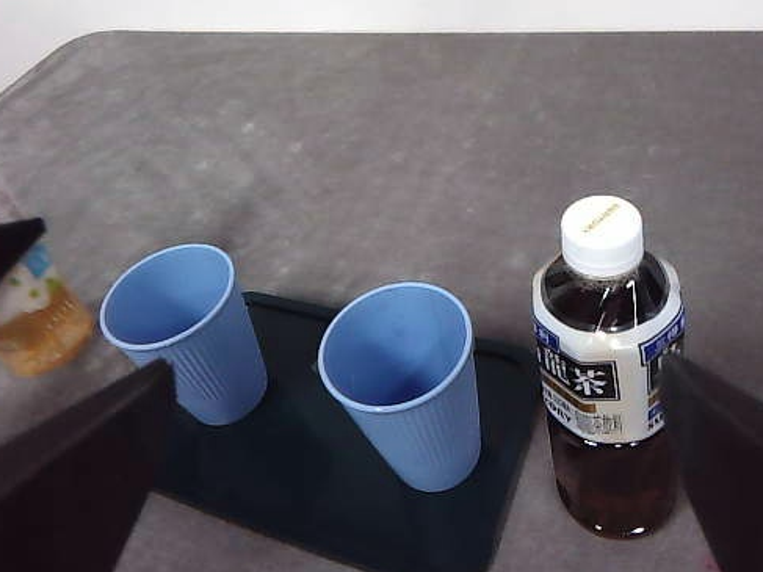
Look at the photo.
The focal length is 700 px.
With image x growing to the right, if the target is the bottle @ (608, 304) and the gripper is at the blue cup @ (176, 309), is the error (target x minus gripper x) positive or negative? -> Positive.
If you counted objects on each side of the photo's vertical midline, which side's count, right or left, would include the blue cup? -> Left.
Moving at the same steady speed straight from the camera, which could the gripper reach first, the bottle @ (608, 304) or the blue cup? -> The bottle.
